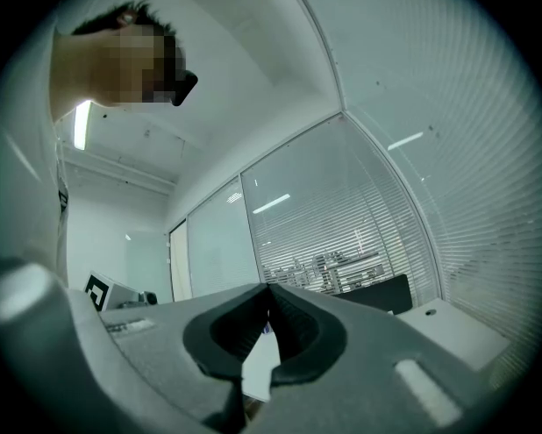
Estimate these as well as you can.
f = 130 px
The spot at pixel [257, 192] sits 1.26m from the camera.
The spot at pixel [274, 111] sits 1.42m from the camera.
The spot at pixel [238, 194] sits 1.39m from the camera.
The spot at pixel [288, 247] sits 0.99m from the camera.
The spot at pixel [197, 158] sits 2.15m from the camera.
